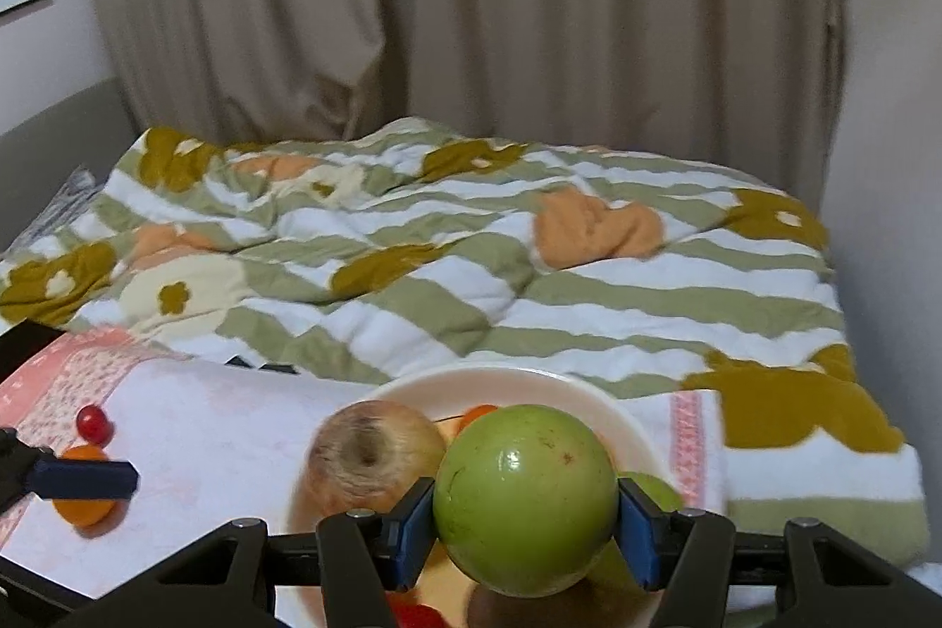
(1) With the origin at the green fruit at column 523, row 504 and x increasing to the right in the image, is the orange at column 82, row 514's x coordinate positive or negative?
[1] positive
[2] negative
Solution: 2
(2) To wedge a folded napkin into the gap between the orange at column 82, row 514 and the green fruit at column 523, row 504, which side of the green fruit at column 523, row 504 should it go against, from the camera's view: right or left?
[1] right
[2] left
Solution: 2
(3) A robot ignoring depth compares the image sizes of the green fruit at column 523, row 504 and the orange at column 82, row 514. Would it underestimate or overestimate the true size of the green fruit at column 523, row 504 relative to the orange at column 82, row 514?
[1] underestimate
[2] overestimate
Solution: 2
